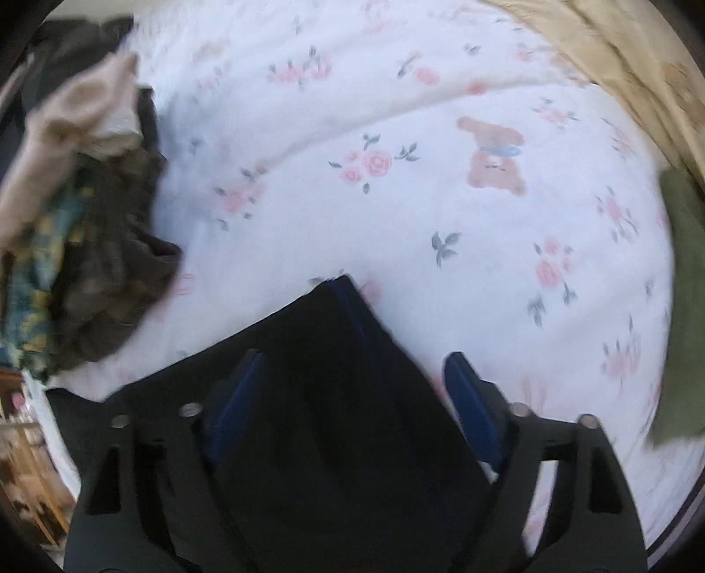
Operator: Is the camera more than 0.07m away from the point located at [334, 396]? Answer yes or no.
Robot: Yes.
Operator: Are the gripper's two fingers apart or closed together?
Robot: Apart.
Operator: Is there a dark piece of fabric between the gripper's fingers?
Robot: Yes, there is.
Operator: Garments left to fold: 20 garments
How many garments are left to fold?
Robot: There are 20 garments left to fold.
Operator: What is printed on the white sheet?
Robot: Pink flowers, leaves and a teddy bear.
